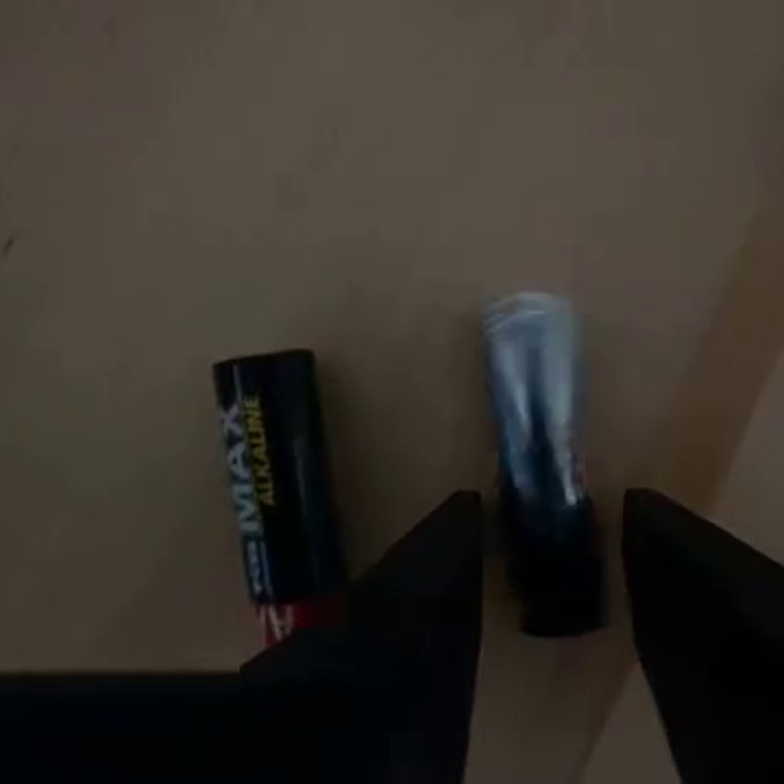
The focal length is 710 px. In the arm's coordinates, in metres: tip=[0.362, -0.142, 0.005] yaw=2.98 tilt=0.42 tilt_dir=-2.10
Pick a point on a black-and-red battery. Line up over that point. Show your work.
Black-and-red battery: pixel (271, 491)
Spot straight below the gripper: (553, 521)
Gap right in the image ≈ -0.041 m
Gap up in the image ≈ 0.005 m
Image right, in the arm's axes = (cos(yaw), sin(yaw)) = (cos(2.98), sin(2.98)) = (-0.987, 0.161)
Image up, in the arm's axes = (-sin(yaw), cos(yaw)) = (-0.161, -0.987)
Move = gap right · image right + gap up · image up = -0.041 · (-0.987, 0.161) + 0.005 · (-0.161, -0.987) = (0.040, -0.012) m
Goal = tip + move = (0.362, -0.142) + (0.040, -0.012) = (0.402, -0.154) m
Distance to move = √(0.040² + (-0.012)²) = 0.042 m
Lined up already (within 0.02 m)? 0.042 ≥ 0.02, so no
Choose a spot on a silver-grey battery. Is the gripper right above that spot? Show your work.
Silver-grey battery: pixel (536, 445)
Spot straight below the gripper: (553, 521)
Gap right in the image ≈ -0.004 m
Gap up in the image ≈ 0.012 m
Image right, in the arm's axes = (cos(yaw), sin(yaw)) = (cos(2.98), sin(2.98)) = (-0.987, 0.161)
Image up, in the arm's axes = (-sin(yaw), cos(yaw)) = (-0.161, -0.987)
Move = gap right · image right + gap up · image up = -0.004 · (-0.987, 0.161) + 0.012 · (-0.161, -0.987) = (0.002, -0.012) m
Goal = tip + move = (0.362, -0.142) + (0.002, -0.012) = (0.364, -0.154) m
Distance to move = √(0.002² + (-0.012)²) = 0.012 m
Lined up (within 0.02 m)? 0.012 < 0.02, so yes
